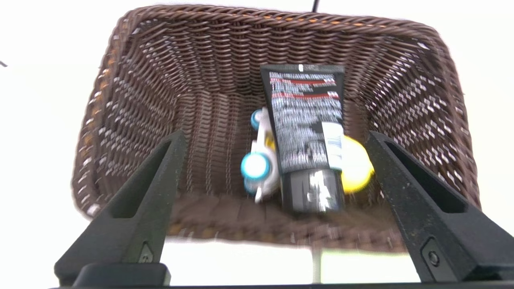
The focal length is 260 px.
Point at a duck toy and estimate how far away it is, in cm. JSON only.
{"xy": [262, 168], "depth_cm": 22.1}
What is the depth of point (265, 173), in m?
0.220
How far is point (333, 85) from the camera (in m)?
0.231
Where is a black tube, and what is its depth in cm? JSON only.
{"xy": [306, 132], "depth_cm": 20.5}
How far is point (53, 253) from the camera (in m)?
0.263
